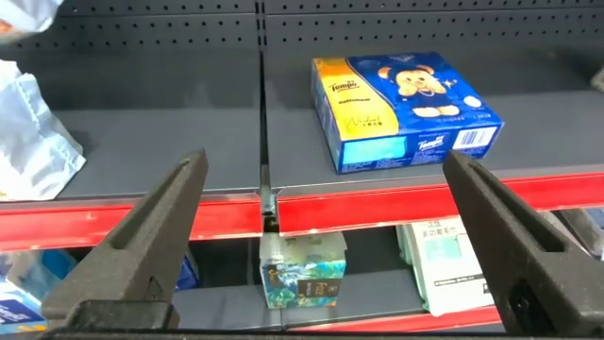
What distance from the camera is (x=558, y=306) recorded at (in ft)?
0.21

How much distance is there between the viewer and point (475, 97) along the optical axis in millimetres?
314

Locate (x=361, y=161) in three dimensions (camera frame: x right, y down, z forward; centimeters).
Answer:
(5.8, -0.9, 29.7)

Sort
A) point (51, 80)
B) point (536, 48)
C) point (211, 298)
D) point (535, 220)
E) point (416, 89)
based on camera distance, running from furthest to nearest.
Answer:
point (211, 298)
point (536, 48)
point (51, 80)
point (416, 89)
point (535, 220)

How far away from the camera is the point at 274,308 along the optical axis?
60.7 cm

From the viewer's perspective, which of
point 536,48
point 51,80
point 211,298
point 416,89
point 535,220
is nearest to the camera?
point 535,220

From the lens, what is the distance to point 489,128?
295 millimetres

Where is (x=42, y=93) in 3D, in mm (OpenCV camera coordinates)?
(-325, -98, 388)

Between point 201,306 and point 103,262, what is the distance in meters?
0.62

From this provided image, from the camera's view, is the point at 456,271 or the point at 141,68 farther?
the point at 456,271

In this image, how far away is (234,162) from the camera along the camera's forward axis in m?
0.31

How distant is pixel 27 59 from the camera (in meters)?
0.44

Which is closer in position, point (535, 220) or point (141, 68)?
point (535, 220)

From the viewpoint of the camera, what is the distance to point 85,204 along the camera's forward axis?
0.899ft

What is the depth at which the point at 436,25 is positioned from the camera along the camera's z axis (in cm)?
49.0

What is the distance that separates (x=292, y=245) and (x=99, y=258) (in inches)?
16.51

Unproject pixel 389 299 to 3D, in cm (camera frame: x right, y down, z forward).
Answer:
(18.0, 26.3, 63.7)

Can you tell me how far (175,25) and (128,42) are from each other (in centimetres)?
7.6

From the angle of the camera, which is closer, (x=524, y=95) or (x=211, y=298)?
(x=524, y=95)

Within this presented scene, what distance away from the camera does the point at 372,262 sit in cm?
69.2

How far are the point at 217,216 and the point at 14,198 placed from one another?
16.5 centimetres

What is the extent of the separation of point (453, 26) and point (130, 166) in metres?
0.51

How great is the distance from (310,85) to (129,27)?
0.28m
